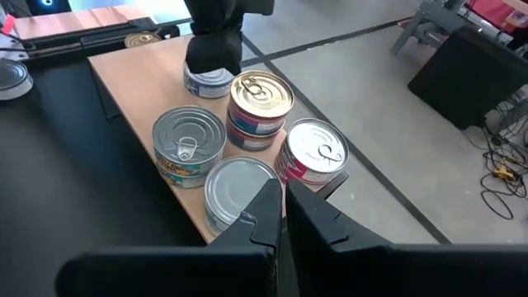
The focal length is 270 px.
The tin lid at (261, 91) has a width of 84mm.
Seen from the camera, of the tin lid at (261, 91) and the silver tin at (239, 176) the further one is the tin lid.
The depth of the silver-lidded can at (312, 157) is 338mm.
The distance of the silver-lidded can at (312, 157) from the gold-lidded can at (133, 37) is about 580mm.
